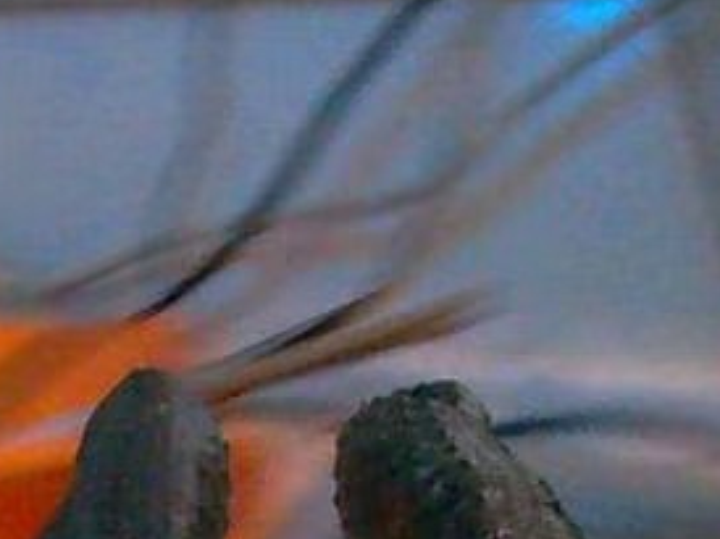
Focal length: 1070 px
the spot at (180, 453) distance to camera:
8.4 centimetres
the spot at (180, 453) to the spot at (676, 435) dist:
38.5 centimetres
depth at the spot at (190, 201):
46.9 centimetres
